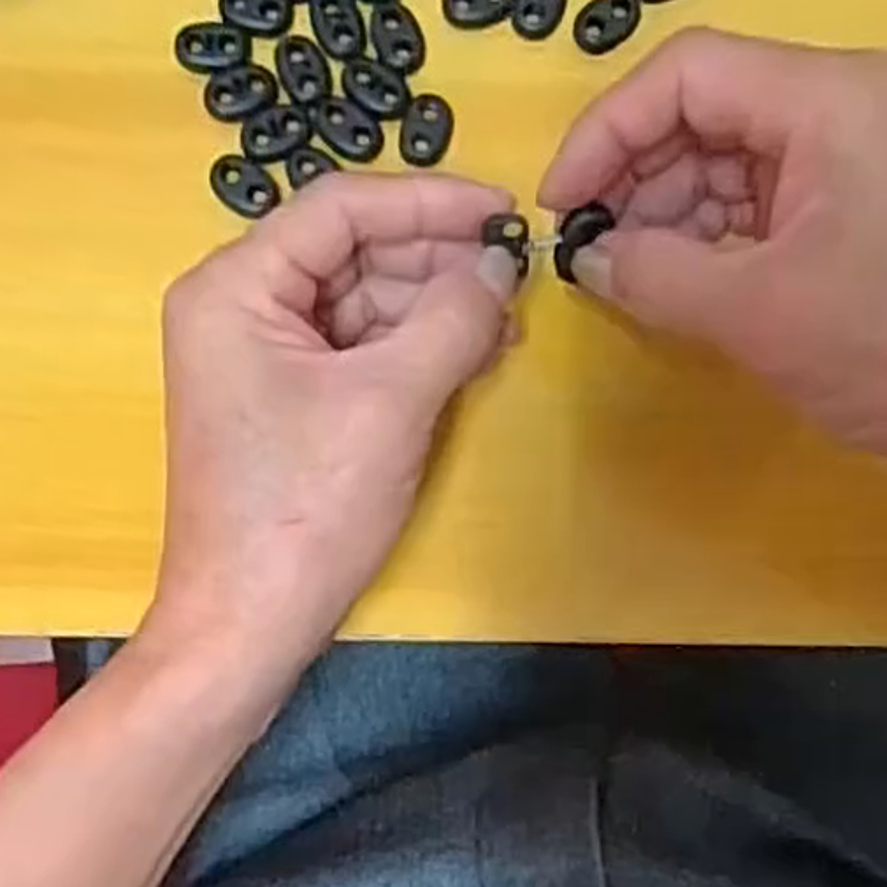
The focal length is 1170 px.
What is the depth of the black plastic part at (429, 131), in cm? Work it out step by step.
Opposite edges: (426, 93), (426, 168)
True span ≈ 2.3 cm
Span in pixels = 168 - 93 = 75 px
Depth = focal length · true span / span in pixels = 1170 · 2.3 / 75 = 35.9 cm
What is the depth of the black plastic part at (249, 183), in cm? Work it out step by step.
Opposite edges: (217, 160), (270, 212)
True span ≈ 2.2 cm
Span in pixels = √((270 - 217)² + (212 - 160)²) = 74 px
Depth = focal length · true span / span in pixels = 1170 · 2.2 / 74 = 34.8 cm
